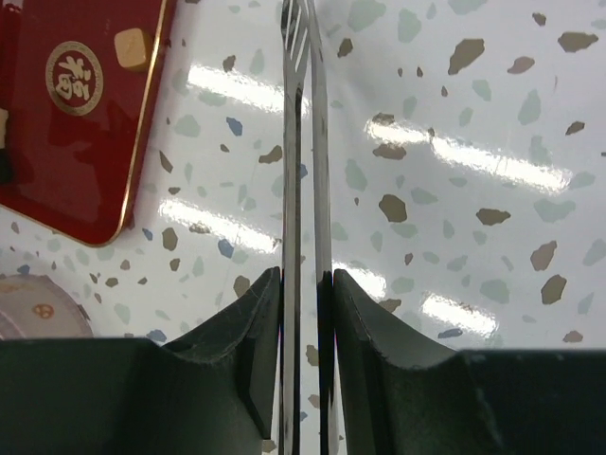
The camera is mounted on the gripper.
Q1. Moving the red tray at pixel [77, 149] the least distance sideways to touch a side border, which border, left or right, would it touch?
A1. left

Q2. If I poke the gold emblem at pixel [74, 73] on its right side, will it slide toward the centre of the photo?
A2. no

